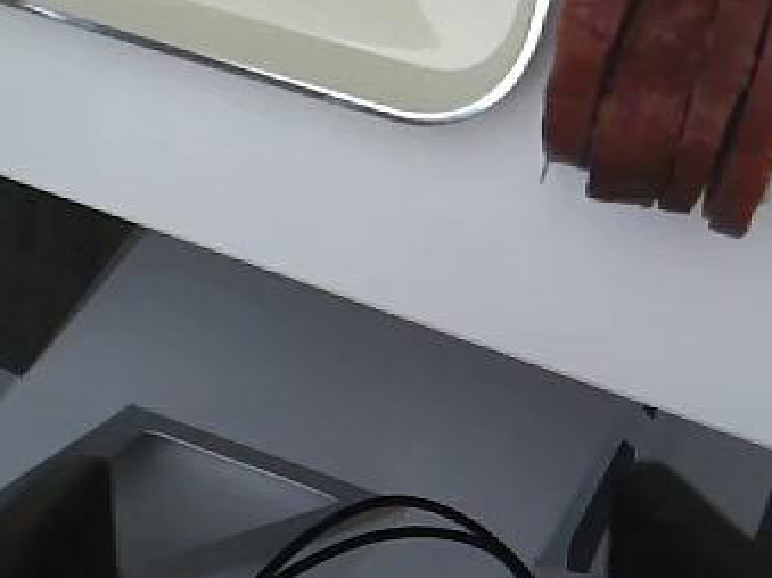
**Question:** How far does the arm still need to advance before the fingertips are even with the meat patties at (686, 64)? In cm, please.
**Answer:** Roughly 11.7 cm.

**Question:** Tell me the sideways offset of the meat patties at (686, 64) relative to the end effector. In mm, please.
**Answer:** That's 64 mm right.

